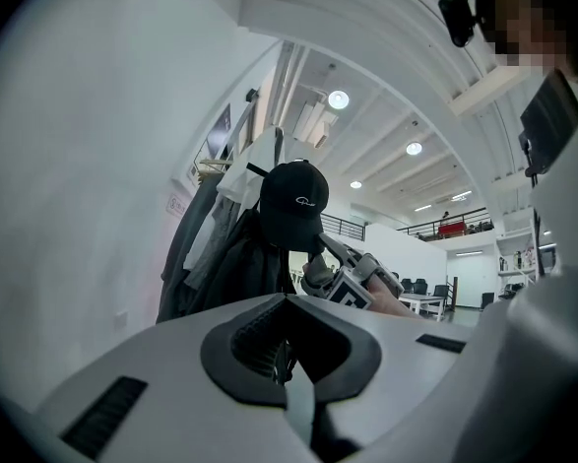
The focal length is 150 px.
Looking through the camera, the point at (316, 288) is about 24.1 centimetres away.
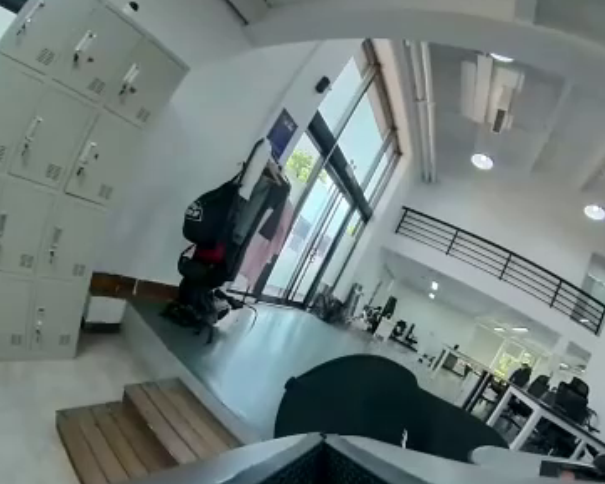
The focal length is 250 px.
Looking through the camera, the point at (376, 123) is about 527.3 centimetres away.
